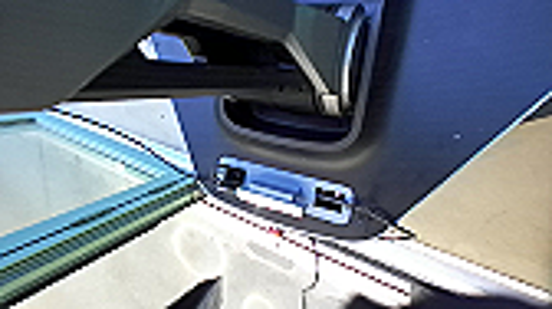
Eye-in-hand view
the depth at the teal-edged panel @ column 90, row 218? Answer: Roughly 76.6 cm
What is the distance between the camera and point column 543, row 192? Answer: Roughly 54.1 cm
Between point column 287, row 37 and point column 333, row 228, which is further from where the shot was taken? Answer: Point column 333, row 228
